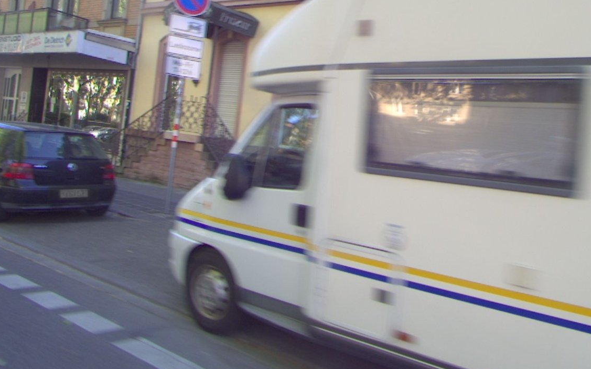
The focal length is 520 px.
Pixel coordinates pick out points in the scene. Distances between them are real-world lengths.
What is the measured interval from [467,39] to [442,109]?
41 centimetres

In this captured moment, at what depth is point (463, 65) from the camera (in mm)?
2702

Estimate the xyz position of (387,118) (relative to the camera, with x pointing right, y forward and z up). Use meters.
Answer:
(0.58, 3.15, 0.39)

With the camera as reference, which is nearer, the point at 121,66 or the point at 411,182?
the point at 411,182

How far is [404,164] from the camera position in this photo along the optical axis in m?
3.08

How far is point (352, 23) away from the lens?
327cm

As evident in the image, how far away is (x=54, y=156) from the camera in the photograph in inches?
321

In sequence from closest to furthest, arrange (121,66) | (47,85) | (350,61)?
(350,61) < (121,66) < (47,85)

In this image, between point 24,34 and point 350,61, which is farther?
point 24,34

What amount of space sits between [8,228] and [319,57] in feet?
20.3

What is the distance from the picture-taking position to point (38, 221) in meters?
8.58

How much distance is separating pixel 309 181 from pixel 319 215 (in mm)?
334

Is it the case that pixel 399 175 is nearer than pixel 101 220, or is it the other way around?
pixel 399 175

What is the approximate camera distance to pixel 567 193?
2.38m

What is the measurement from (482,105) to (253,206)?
199cm

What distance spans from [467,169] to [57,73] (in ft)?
65.3

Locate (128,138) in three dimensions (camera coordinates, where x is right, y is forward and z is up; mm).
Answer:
(-5038, 16943, 1401)

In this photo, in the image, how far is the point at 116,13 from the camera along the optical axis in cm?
1846

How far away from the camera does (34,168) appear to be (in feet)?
26.0

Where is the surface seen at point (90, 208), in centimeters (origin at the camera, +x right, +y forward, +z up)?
(-307, 853, -35)

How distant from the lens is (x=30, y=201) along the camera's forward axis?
7.87m

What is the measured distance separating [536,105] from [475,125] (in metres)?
0.34

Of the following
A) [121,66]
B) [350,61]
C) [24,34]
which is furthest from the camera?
[24,34]
